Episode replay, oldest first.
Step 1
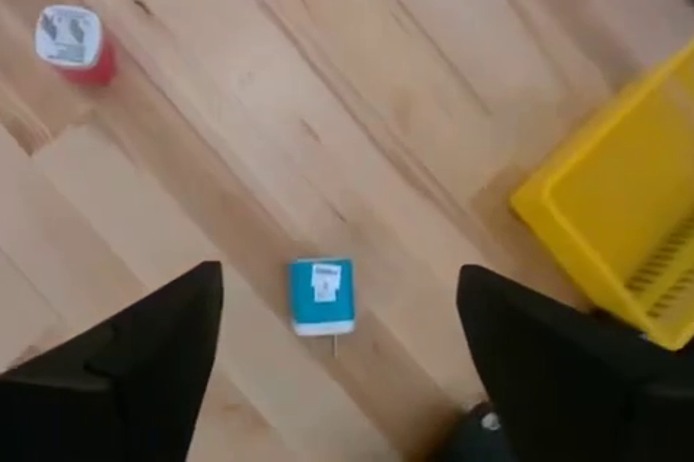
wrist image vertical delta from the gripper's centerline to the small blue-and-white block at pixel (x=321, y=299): down 0.078 m
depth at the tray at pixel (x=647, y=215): 0.314 m
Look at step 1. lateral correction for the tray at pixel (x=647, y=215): right
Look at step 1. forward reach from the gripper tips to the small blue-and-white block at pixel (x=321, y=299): 0.117 m
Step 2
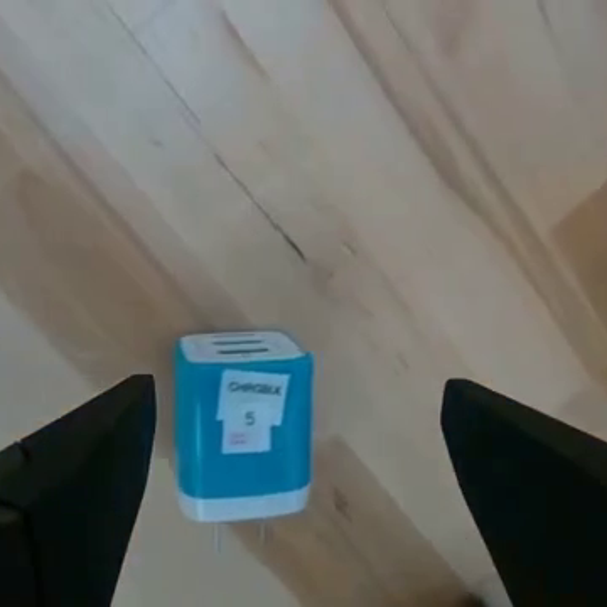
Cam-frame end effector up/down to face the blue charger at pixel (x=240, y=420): down
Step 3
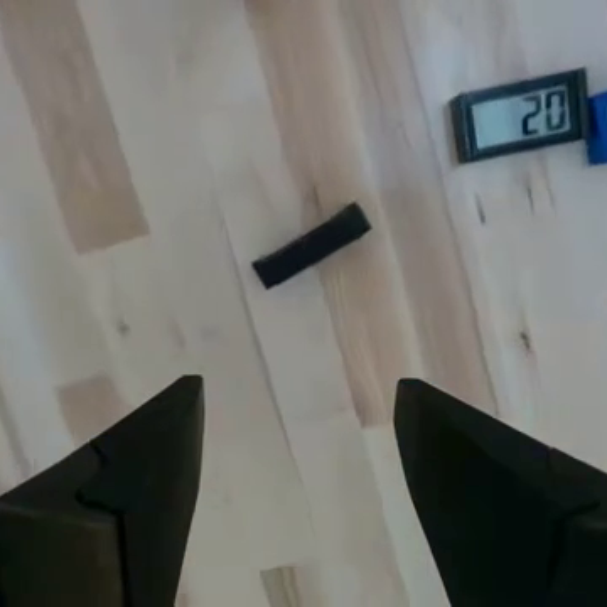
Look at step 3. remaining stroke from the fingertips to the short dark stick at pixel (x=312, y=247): 0.175 m
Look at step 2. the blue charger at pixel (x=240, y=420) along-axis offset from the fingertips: 0.011 m
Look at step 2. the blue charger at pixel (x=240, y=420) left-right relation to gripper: left
